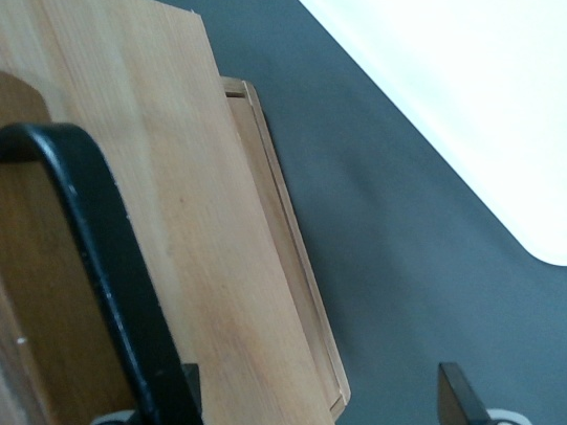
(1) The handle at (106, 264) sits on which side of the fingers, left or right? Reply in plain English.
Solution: Left, no doubt.
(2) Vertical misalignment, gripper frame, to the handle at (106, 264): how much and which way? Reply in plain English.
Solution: Around 51 millimeters up, I think.
